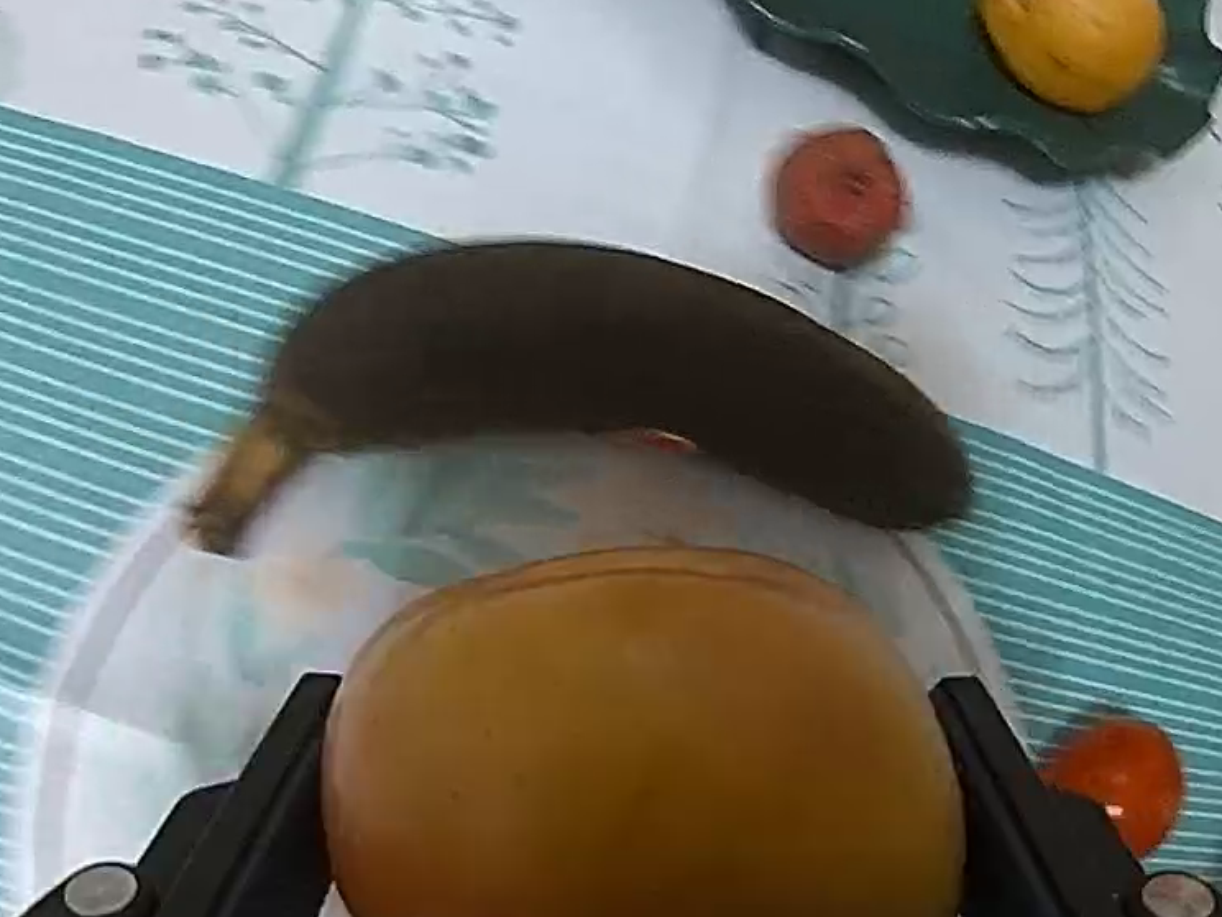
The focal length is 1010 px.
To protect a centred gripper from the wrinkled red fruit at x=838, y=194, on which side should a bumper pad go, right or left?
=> Right.
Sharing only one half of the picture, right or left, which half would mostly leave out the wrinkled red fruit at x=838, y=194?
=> Left.
